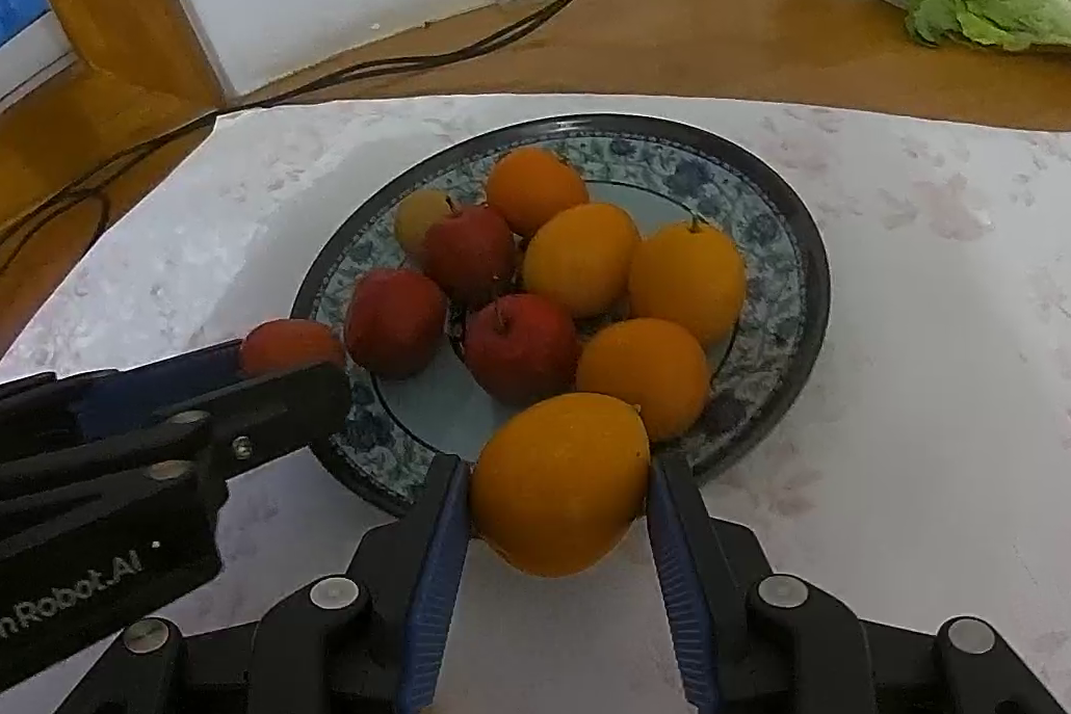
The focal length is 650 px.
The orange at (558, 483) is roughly 1.4 in across.
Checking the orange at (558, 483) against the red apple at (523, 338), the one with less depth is the orange.
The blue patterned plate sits 9.3 in from the camera.
